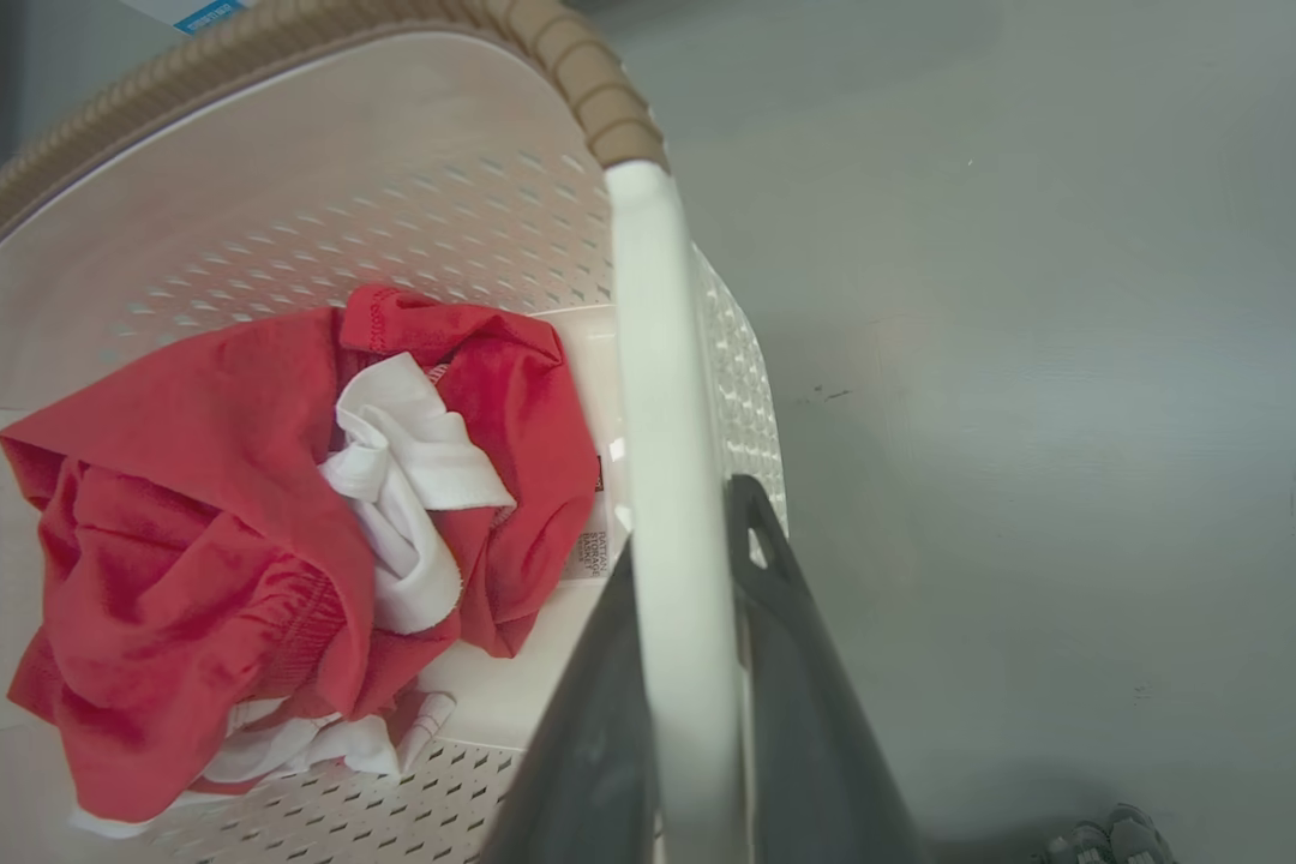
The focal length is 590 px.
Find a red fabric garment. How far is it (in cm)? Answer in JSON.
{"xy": [209, 556], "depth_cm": 16.1}
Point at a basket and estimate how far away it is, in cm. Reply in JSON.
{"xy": [412, 145], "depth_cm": 15.0}
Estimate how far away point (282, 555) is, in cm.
16.5
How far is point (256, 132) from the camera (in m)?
0.143
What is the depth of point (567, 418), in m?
0.223
